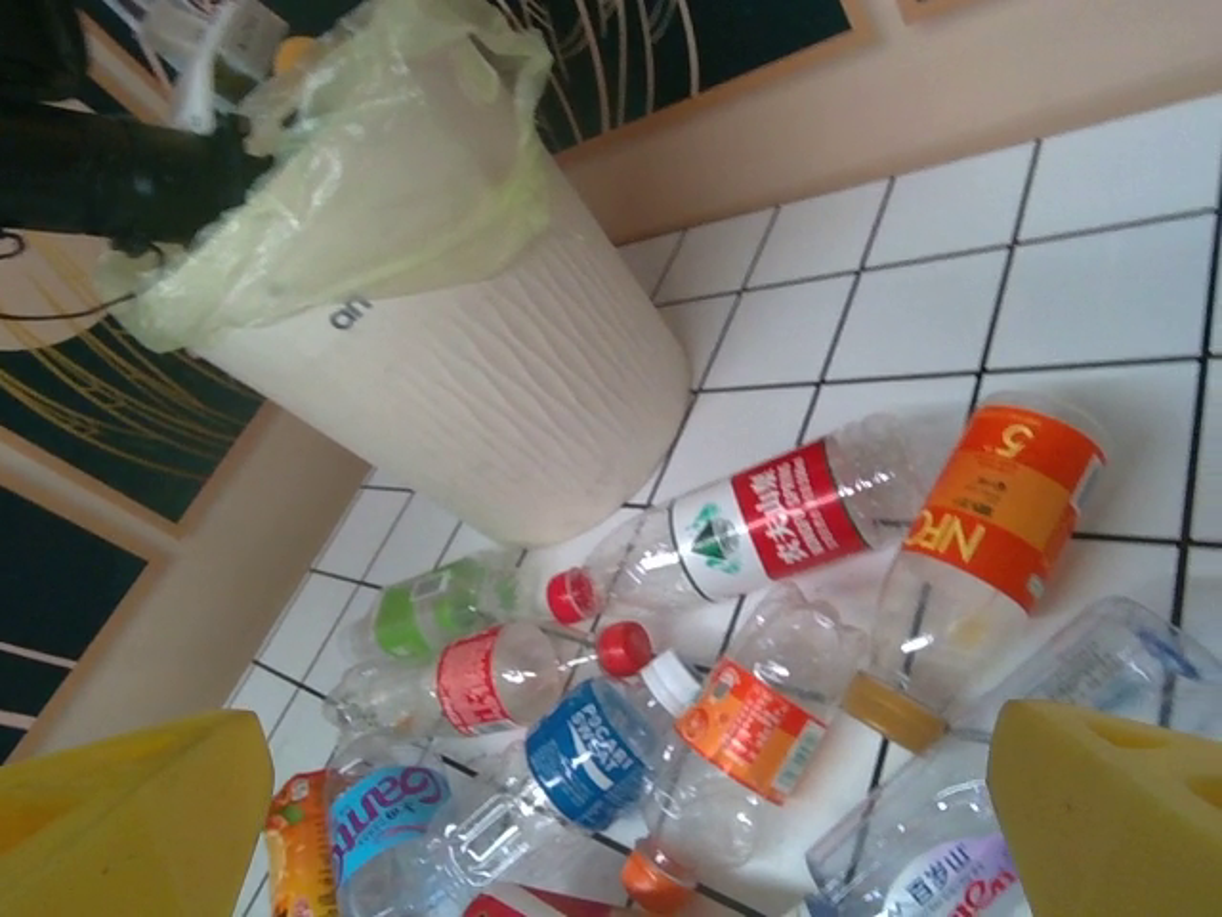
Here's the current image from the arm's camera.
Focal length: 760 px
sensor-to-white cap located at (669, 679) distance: 37.2 centimeters
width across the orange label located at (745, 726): 5.4 centimeters
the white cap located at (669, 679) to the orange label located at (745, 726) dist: 5.7 centimeters
